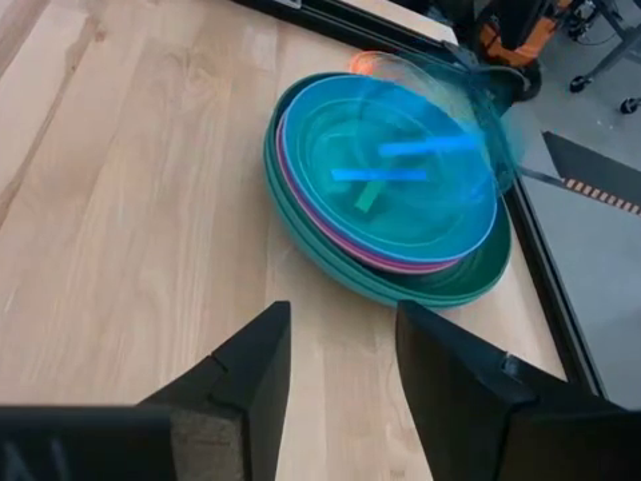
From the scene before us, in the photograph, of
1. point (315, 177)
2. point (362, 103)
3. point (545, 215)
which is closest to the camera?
point (315, 177)

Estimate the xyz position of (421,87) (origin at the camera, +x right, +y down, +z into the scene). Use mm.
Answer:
(134, -204, 588)

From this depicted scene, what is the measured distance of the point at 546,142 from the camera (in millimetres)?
2614

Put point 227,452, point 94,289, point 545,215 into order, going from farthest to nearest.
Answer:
point 545,215 > point 94,289 > point 227,452

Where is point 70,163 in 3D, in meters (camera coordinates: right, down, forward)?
(-0.193, -0.059, 0.324)

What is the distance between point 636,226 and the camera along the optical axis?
2520 millimetres

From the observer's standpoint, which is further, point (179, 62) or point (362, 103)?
point (179, 62)

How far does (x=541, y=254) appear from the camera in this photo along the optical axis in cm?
47.8

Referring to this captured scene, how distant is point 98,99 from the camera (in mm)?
368

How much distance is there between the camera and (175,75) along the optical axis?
1.389 feet

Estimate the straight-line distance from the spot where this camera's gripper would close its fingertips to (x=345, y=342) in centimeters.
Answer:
24.2

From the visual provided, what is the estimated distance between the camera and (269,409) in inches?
2.94

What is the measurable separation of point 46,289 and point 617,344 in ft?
7.313

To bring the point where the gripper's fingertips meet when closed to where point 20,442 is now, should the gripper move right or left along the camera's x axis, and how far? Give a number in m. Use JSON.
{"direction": "left", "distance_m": 0.030}

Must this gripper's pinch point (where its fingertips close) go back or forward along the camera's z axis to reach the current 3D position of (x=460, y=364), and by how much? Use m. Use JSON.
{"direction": "back", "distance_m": 0.036}

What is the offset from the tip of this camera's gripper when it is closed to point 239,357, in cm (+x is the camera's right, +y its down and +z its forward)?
(-1.9, 0.1, -3.6)

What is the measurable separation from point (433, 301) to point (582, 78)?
359.3cm

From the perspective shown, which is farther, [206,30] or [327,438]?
[206,30]

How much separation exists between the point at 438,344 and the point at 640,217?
312.6 centimetres

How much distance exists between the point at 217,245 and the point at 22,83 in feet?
0.693

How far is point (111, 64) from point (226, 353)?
1.354ft

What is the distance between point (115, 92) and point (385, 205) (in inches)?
10.22

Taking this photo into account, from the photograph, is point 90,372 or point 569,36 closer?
point 90,372

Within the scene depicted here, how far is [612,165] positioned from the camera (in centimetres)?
280.1

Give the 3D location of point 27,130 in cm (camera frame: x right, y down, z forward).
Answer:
(-22.7, -8.5, 32.4)

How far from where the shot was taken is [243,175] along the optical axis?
0.390m

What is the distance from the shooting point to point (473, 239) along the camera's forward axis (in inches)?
13.98
